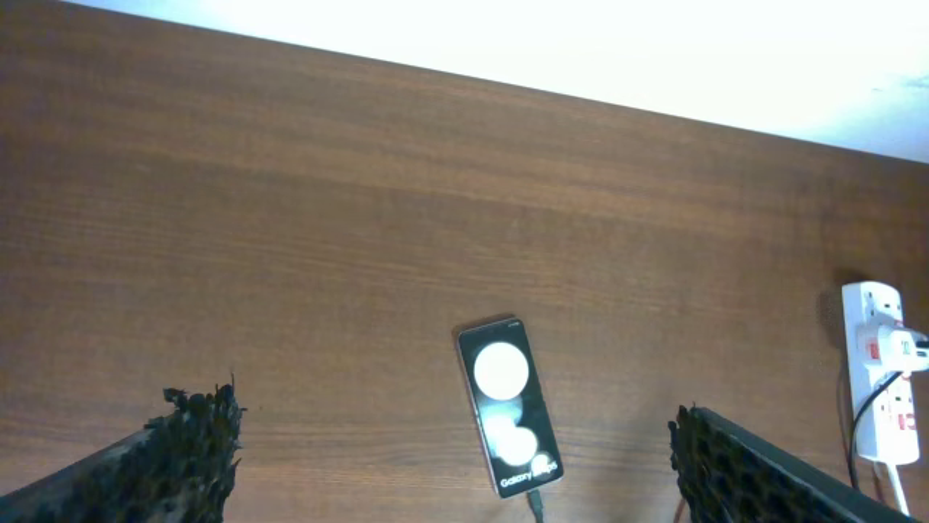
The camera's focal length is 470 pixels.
How long is the phone located at (511, 413) please? Round it.
In real life, the phone located at (511, 413) is about 17 cm long.

The phone located at (511, 413) width? Round it.
Edge to edge, the phone located at (511, 413) spans 7 cm.

